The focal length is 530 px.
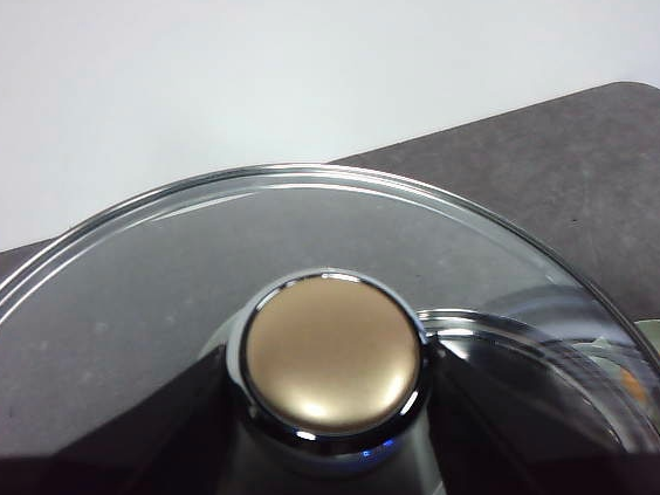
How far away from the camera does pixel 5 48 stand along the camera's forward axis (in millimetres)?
593

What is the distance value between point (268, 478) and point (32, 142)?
26.54 inches

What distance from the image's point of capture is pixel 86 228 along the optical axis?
190 millimetres

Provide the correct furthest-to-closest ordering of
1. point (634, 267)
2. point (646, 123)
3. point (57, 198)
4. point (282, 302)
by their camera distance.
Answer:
point (646, 123) → point (57, 198) → point (634, 267) → point (282, 302)

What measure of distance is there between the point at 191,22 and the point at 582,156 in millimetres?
600

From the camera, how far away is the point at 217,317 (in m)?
0.180

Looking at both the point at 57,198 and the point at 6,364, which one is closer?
the point at 6,364

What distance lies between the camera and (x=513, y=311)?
174 mm

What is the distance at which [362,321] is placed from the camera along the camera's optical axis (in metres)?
0.111

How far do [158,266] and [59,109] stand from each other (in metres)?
0.559

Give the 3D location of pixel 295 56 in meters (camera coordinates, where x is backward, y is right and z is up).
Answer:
(-0.710, -0.046, 0.255)

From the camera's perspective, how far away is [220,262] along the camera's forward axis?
0.190m

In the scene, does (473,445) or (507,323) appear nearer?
(473,445)

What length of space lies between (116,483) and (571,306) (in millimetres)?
148

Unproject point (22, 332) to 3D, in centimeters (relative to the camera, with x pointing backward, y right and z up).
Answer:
(-17.1, -9.8, -2.7)

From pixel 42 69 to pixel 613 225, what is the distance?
0.726 meters

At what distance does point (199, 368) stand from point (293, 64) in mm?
662

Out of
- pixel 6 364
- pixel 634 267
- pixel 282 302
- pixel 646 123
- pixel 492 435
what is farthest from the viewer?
pixel 646 123

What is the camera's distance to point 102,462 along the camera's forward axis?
0.074m

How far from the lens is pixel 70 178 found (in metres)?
0.704

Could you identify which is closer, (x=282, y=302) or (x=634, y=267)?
(x=282, y=302)

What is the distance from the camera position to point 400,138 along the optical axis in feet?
2.771

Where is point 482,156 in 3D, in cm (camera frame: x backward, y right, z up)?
(-85.4, 24.5, 14.7)
